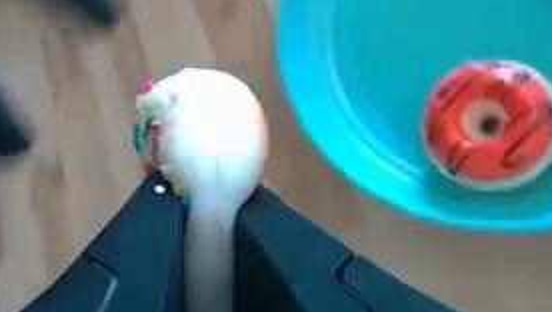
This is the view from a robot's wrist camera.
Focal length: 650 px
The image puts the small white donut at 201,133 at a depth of 0.100 metres.
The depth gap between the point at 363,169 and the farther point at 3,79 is 0.202 metres.
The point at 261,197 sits 0.097 metres from the camera.
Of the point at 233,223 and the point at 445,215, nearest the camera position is the point at 233,223.
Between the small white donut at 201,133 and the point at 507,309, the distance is 0.201 metres.
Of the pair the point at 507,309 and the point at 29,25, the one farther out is the point at 29,25.
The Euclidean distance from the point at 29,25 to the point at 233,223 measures 0.456 metres.
